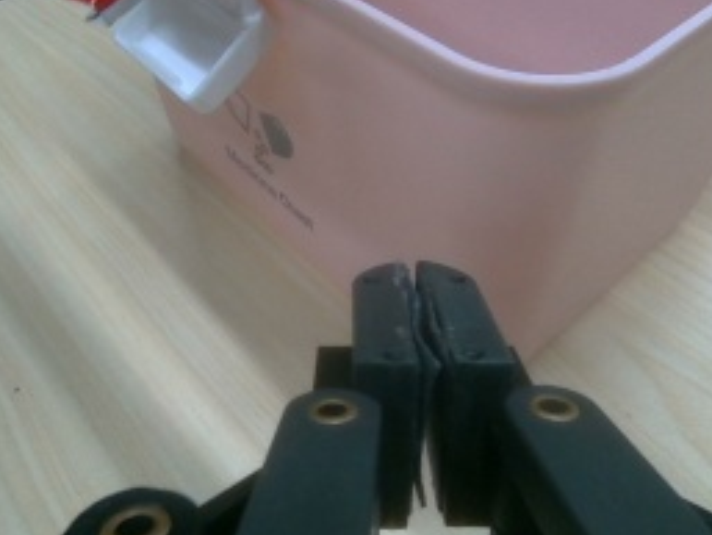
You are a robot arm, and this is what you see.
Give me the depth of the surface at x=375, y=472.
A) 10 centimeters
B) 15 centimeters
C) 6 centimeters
C
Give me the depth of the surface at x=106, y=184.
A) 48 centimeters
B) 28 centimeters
B
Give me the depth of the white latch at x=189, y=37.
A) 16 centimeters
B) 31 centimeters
A
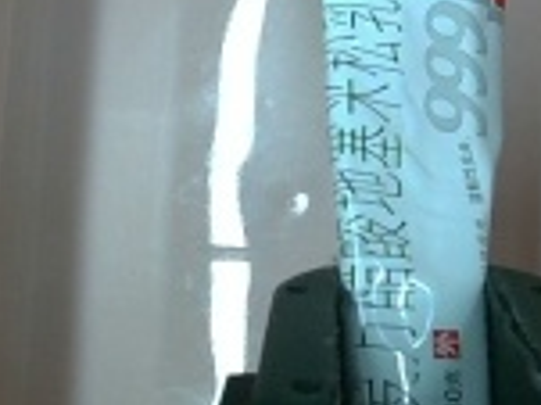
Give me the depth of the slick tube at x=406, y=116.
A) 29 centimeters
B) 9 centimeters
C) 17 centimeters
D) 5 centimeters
B
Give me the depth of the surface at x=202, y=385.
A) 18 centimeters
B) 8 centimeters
A
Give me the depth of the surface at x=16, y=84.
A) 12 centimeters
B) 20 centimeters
B
